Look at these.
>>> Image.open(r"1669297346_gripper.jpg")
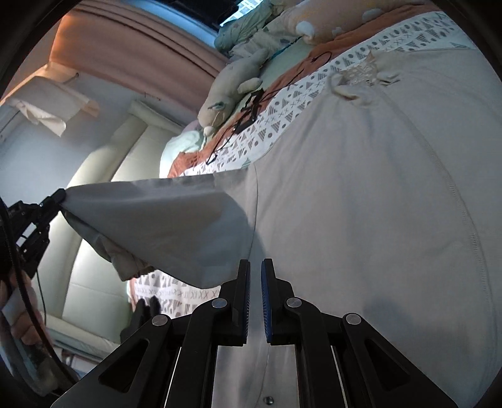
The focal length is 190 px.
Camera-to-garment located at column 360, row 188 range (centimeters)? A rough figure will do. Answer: 20
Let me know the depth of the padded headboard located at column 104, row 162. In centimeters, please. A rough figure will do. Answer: 93
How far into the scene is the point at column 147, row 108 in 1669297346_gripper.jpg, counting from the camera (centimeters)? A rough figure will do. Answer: 126
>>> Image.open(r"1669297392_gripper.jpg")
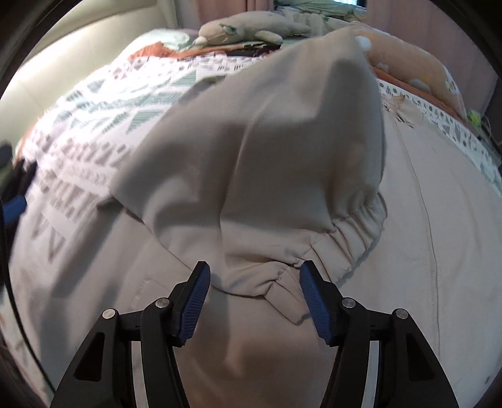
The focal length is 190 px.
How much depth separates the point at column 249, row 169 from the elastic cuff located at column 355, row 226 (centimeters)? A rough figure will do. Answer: 2
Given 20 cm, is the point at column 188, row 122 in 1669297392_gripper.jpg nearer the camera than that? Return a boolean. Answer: True
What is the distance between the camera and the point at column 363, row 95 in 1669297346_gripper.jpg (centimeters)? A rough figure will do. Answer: 25
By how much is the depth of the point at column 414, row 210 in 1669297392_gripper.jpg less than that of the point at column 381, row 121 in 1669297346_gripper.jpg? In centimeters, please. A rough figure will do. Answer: 6
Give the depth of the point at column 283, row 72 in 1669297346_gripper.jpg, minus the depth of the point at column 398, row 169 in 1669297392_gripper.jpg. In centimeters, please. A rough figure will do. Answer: 48
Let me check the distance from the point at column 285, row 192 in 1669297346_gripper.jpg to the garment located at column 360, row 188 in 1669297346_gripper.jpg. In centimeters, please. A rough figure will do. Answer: 13
